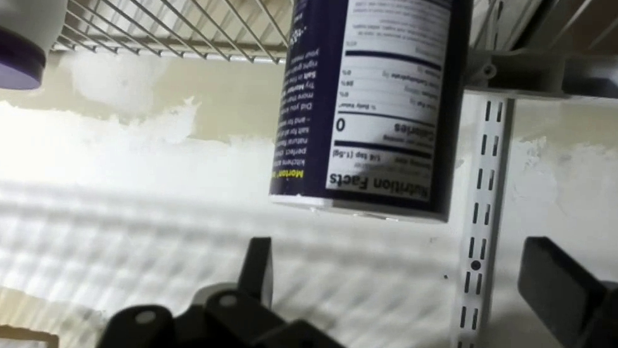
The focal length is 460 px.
Give me the depth of the spot at pixel 99,298. (in cm) Reply in plain English.
=> Estimated at 50.3 centimeters.
How much more depth does the spot at pixel 159,132 have than the can at 372,90? (in cm) Reply in plain English.
=> The gap is 32.8 centimeters.
From where the camera stands, is the spot at pixel 23,231 or the spot at pixel 459,161 closer? Reply in plain English.
=> Looks like the spot at pixel 459,161.
From the camera, how far is the spot at pixel 47,307? (in cm) Reply in plain English.
=> Roughly 51.3 centimeters from the viewpoint.
What is the distance between the spot at pixel 159,132 and the can at 372,90, measured point to point? (in cm) Reply in plain English.
=> Roughly 37.8 centimeters.
Which one is deeper in the image, the spot at pixel 409,63 or the spot at pixel 589,80? Reply in plain English.
=> The spot at pixel 589,80 is further.
what's the real distance the spot at pixel 409,63 to the spot at pixel 589,80
(in cm) Reply in plain English.
=> Somewhere around 23.4 centimeters.
